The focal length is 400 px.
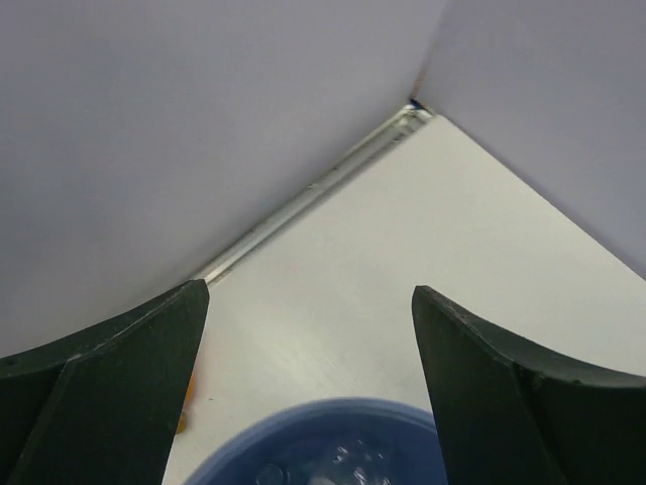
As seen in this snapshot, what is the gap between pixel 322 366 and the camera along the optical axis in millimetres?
504

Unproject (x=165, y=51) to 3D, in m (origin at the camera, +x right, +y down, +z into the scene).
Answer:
(-0.119, -0.150, 0.301)

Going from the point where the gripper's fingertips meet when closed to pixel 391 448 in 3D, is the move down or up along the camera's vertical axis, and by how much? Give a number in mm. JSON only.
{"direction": "down", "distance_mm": 138}

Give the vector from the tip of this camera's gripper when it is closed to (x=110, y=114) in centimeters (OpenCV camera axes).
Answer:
(-15.8, -12.0, 15.6)

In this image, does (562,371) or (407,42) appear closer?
(562,371)

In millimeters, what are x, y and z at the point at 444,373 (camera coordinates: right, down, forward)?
(36, 36, 113)

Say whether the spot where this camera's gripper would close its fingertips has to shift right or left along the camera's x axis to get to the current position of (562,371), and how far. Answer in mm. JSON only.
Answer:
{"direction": "right", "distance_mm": 49}

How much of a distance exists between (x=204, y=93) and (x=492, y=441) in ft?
1.187

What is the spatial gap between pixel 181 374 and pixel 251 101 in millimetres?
351

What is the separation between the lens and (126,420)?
0.090 m

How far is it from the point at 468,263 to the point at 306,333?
0.259m

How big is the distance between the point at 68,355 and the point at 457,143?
684mm

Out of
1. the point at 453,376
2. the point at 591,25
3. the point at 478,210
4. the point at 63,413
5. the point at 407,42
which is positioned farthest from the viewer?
the point at 478,210

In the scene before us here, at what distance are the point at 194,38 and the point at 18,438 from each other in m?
0.325

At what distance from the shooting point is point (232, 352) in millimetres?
503

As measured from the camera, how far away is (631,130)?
1.603 ft

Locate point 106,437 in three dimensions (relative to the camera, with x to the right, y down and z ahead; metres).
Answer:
(-0.045, 0.039, 0.082)

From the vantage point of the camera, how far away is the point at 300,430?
0.251 m

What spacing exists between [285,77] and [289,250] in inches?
9.19

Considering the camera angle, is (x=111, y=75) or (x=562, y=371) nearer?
(x=562, y=371)

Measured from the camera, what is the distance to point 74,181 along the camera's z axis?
324 millimetres

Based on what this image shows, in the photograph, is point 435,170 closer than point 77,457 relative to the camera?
No

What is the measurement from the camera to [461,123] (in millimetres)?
682

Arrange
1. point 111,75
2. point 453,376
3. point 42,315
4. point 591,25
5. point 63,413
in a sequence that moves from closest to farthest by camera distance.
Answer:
point 63,413 < point 453,376 < point 111,75 < point 42,315 < point 591,25

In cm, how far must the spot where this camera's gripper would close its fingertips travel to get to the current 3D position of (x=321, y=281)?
40.3

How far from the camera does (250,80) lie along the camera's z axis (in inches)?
15.52

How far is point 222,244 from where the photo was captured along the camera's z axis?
0.579 m
